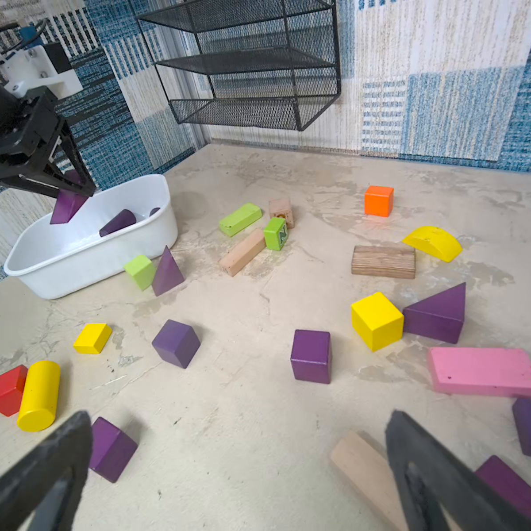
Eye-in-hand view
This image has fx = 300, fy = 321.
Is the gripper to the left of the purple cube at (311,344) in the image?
Yes
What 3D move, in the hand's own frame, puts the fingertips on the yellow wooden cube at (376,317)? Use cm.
11.1 centimeters to the right, 6.1 centimeters down, 14.2 centimeters forward
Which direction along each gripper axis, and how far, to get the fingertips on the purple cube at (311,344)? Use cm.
5.7 centimeters to the right, 7.8 centimeters down, 13.1 centimeters forward
